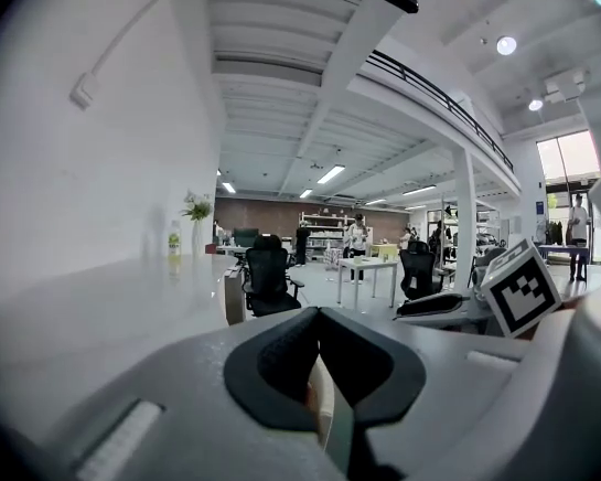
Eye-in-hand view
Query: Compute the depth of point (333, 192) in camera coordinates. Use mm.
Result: about 4476 mm
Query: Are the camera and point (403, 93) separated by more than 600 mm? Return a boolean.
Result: true
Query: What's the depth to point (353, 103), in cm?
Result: about 141.6 cm
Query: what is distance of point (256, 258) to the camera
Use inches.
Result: about 78.1 in
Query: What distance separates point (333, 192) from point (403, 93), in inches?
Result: about 125.6 in
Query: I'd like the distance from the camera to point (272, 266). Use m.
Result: about 2.070 m
